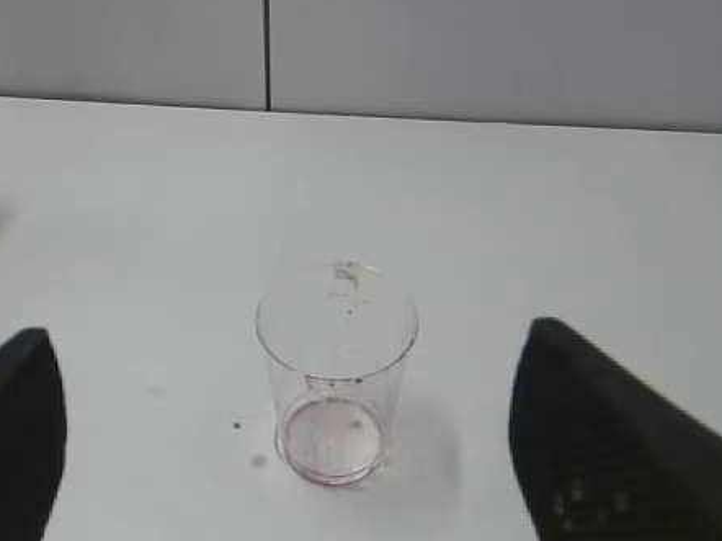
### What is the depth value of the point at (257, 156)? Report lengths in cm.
58.0 cm

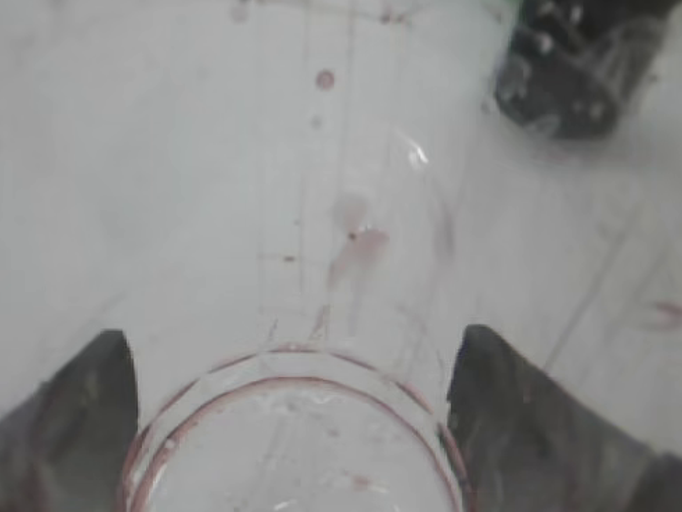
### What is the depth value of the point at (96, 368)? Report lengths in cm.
10.6 cm

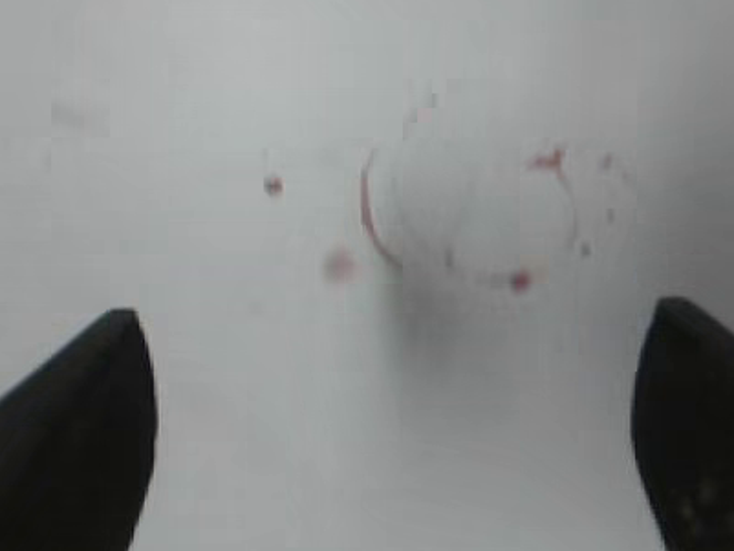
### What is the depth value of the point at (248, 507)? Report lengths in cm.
25.0 cm

